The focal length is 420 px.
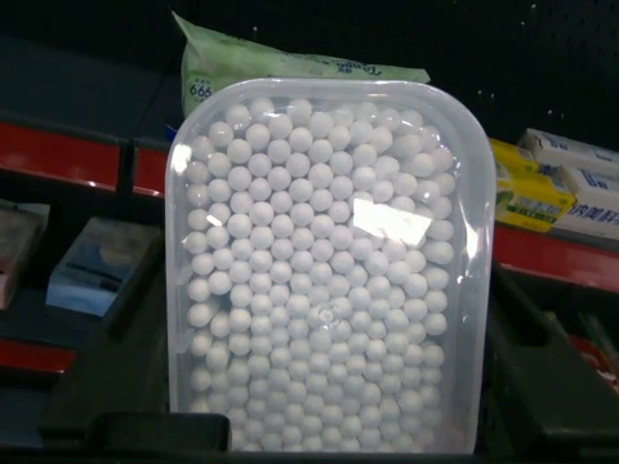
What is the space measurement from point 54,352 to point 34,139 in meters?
0.431

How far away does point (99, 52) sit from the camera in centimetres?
42.4

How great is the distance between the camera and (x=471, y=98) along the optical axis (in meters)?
0.627

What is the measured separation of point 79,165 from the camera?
32.7 centimetres

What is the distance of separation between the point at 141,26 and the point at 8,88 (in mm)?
198

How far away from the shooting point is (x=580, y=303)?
0.945 meters

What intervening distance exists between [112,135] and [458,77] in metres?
0.488

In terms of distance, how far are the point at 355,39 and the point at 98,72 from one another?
0.339 metres

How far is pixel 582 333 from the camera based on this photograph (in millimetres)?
933

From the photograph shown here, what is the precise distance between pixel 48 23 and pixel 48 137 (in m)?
0.213

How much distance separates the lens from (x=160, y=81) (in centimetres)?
41.0

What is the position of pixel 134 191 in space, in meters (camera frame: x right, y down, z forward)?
(-0.145, -0.033, 0.335)

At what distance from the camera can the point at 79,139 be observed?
0.322 meters

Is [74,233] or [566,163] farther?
[74,233]

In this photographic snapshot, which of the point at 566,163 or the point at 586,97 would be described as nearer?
the point at 566,163

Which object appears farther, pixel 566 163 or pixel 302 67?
pixel 566 163

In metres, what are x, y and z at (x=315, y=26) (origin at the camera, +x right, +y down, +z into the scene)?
(0.006, -0.275, 0.561)

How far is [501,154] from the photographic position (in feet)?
1.357

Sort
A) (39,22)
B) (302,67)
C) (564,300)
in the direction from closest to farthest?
(302,67) → (39,22) → (564,300)

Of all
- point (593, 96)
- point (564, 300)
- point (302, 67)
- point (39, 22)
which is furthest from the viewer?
point (564, 300)

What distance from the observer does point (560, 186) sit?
1.306ft

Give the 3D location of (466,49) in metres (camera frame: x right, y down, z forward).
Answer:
(0.212, -0.249, 0.589)

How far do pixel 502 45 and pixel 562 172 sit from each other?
0.256m
